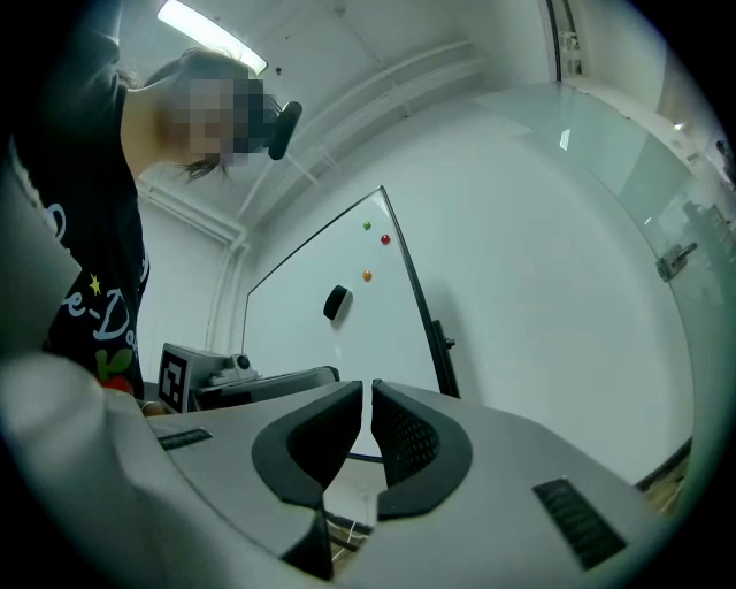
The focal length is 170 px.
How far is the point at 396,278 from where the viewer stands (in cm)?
45.4

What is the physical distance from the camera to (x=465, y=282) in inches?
27.57

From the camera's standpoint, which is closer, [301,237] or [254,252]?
[301,237]

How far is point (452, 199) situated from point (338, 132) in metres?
1.394

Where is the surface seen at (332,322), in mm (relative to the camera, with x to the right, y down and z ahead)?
(-113, 96, 534)

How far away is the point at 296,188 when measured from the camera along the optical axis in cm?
188.6

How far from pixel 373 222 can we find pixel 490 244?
54.9 cm

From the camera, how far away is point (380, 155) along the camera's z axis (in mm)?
1335

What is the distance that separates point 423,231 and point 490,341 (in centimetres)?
62.0

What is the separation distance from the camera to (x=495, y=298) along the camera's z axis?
2.021 ft

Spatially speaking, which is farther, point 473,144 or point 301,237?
point 301,237

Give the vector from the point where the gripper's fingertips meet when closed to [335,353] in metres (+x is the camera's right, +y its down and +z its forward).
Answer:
(-0.093, 0.130, 0.390)

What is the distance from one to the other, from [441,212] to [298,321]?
888mm

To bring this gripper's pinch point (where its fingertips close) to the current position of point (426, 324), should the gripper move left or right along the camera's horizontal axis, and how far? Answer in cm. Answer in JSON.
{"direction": "right", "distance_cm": 13.5}

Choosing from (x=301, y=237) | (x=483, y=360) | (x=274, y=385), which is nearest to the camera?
(x=274, y=385)

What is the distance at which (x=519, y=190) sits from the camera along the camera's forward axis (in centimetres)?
64.4

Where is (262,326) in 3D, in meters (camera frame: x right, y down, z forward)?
(-0.544, 0.174, 0.805)

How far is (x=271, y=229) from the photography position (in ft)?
6.734

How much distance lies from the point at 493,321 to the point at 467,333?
11.5 cm

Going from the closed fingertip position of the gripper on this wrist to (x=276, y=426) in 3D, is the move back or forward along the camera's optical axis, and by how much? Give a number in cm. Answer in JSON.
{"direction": "back", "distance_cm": 5.2}

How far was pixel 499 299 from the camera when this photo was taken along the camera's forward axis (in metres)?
0.605

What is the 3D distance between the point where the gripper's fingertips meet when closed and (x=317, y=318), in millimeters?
502

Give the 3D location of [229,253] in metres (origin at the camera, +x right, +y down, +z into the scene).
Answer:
(-1.623, -0.449, 1.687)

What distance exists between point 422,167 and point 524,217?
0.753m

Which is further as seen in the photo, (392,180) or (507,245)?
(392,180)

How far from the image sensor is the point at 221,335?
1404 millimetres

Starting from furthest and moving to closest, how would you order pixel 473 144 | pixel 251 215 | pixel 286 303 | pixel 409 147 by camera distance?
1. pixel 251 215
2. pixel 409 147
3. pixel 473 144
4. pixel 286 303
